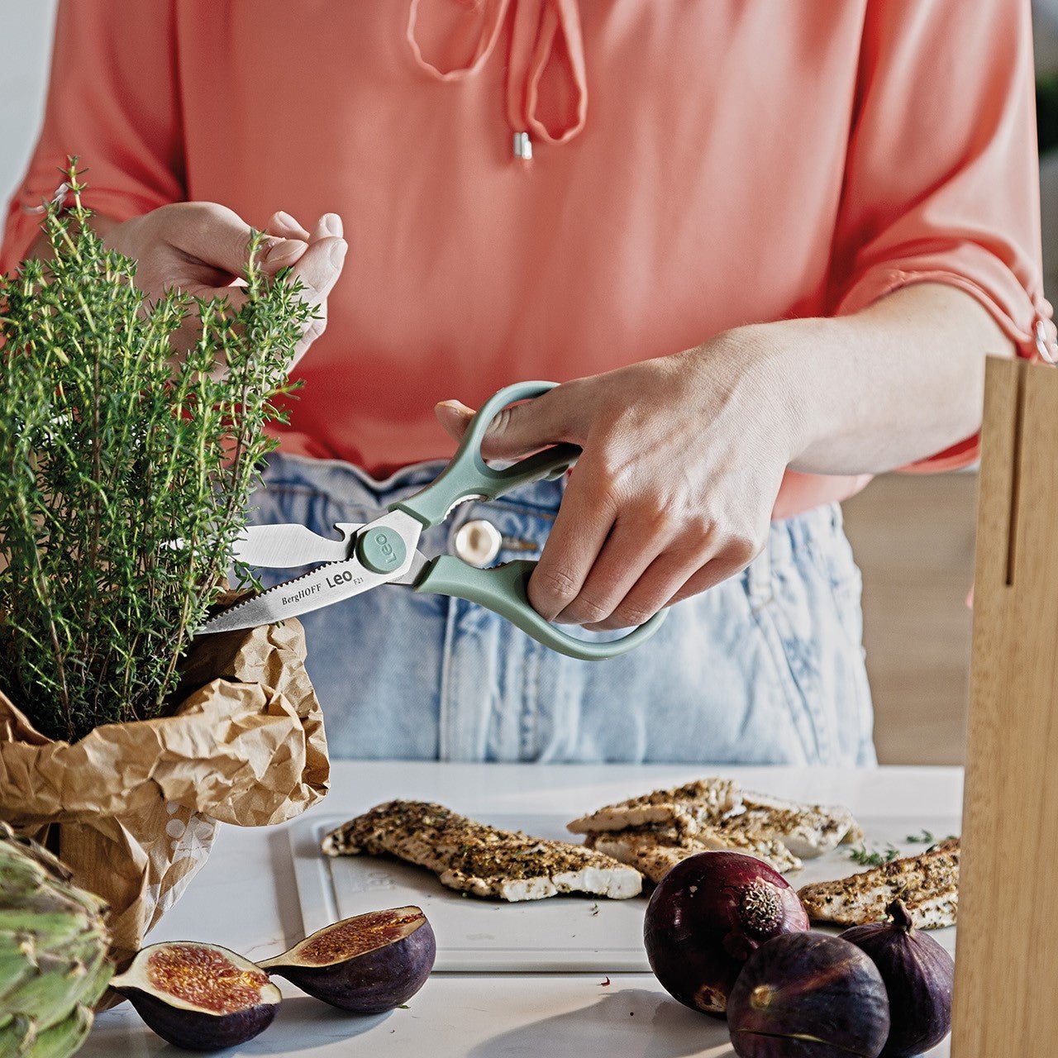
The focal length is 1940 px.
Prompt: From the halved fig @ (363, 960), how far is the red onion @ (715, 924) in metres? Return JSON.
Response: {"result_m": 0.131}

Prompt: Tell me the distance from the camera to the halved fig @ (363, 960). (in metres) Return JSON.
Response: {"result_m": 0.713}

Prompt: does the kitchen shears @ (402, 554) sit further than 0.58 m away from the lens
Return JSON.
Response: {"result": true}

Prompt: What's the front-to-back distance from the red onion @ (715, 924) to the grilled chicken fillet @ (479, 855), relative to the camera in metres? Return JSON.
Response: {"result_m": 0.143}

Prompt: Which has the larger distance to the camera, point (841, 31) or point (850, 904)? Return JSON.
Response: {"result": "point (841, 31)"}

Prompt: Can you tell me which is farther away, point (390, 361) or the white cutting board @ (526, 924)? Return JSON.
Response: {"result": "point (390, 361)"}

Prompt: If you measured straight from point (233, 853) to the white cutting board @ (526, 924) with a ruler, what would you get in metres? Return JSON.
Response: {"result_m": 0.161}

